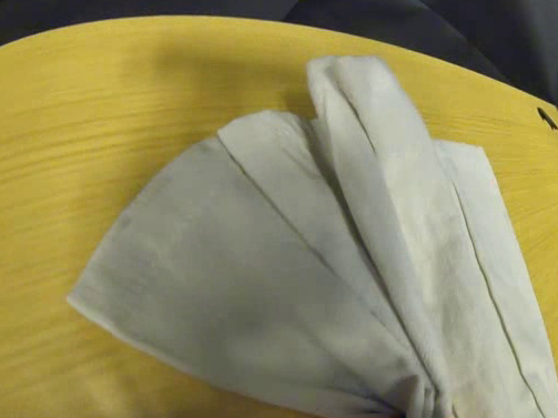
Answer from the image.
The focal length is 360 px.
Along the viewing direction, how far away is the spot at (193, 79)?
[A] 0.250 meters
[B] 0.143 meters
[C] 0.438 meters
[B]
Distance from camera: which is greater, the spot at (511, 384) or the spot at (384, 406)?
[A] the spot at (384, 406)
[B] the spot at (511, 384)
[B]
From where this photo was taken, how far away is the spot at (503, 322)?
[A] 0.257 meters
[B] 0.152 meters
[B]
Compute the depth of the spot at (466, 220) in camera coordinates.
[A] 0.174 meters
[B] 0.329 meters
[A]
